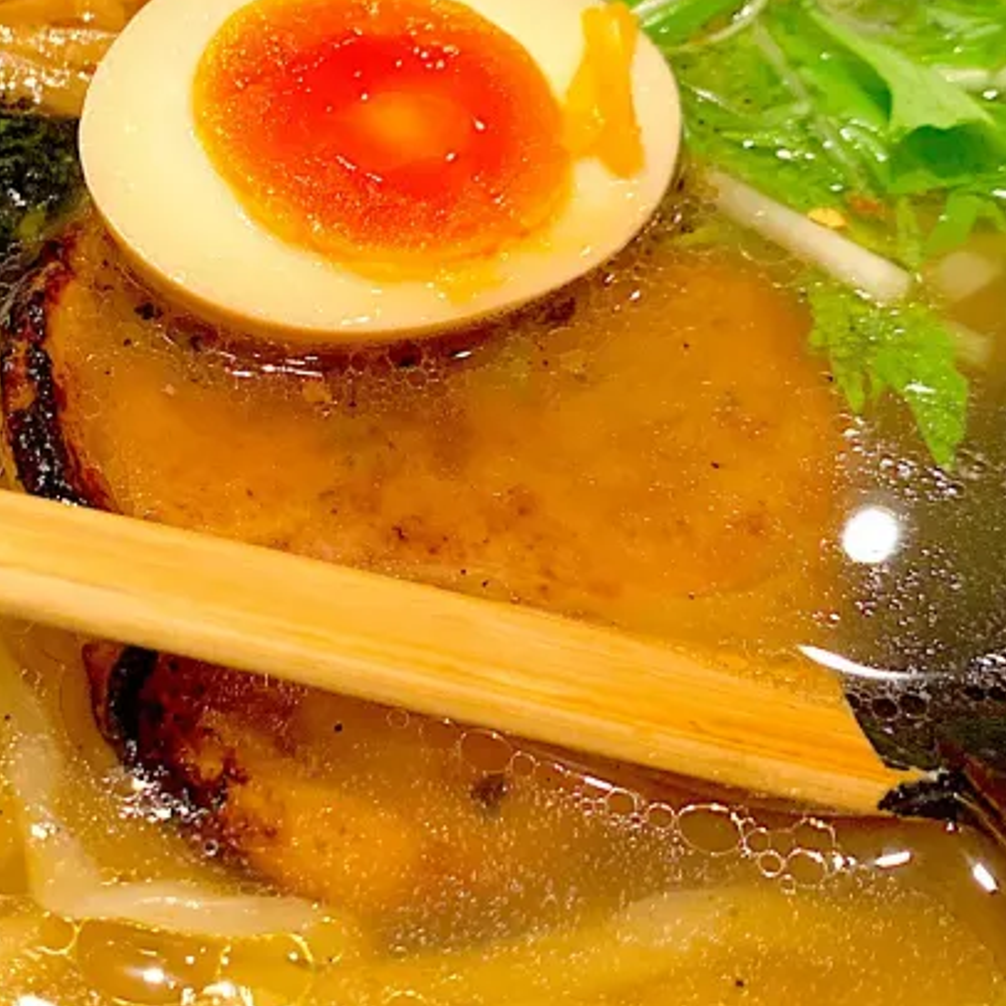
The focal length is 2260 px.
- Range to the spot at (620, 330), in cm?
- About 20.5 cm.
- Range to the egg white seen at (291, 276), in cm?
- About 20.0 cm.
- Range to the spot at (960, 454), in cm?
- About 19.7 cm.
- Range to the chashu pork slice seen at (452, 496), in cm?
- About 18.9 cm.
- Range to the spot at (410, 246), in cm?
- About 20.1 cm.
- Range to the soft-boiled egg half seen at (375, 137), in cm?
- About 20.7 cm.
